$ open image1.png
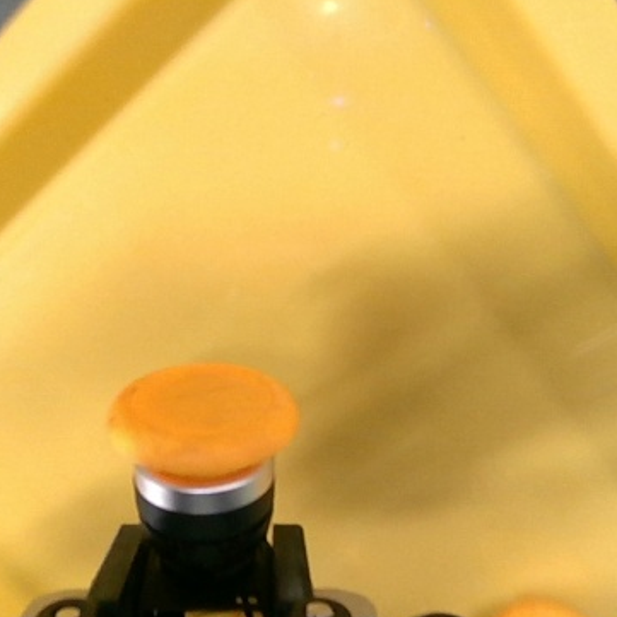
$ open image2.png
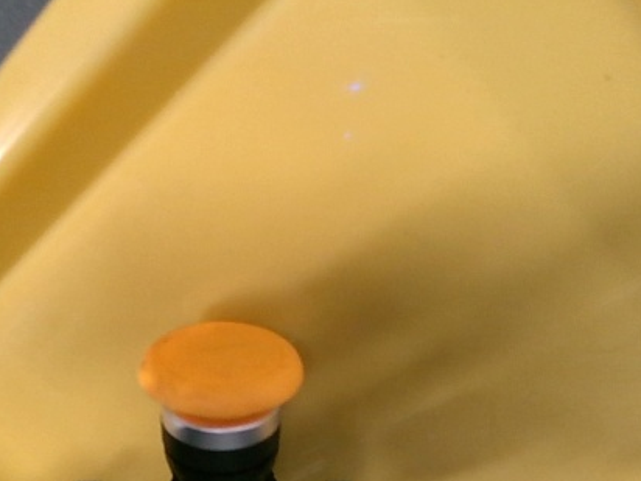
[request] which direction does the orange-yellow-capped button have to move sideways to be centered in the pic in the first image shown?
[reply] right
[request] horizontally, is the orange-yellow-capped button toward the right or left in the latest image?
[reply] left
